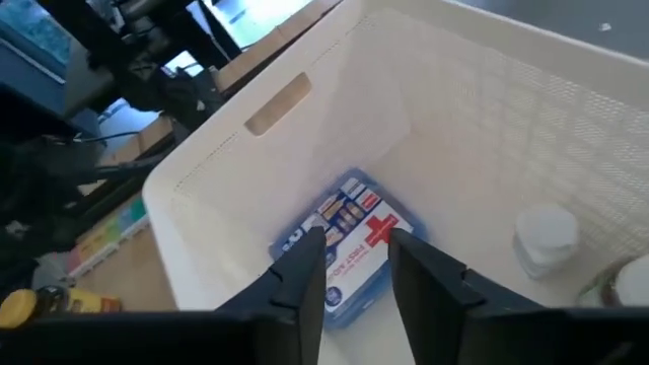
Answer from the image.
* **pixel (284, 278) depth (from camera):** 2.8 in.
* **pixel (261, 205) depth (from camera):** 15.1 in.
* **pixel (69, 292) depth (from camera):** 19.0 in.
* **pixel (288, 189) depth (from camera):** 15.5 in.
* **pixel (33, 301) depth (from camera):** 17.4 in.
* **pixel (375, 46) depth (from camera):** 13.8 in.
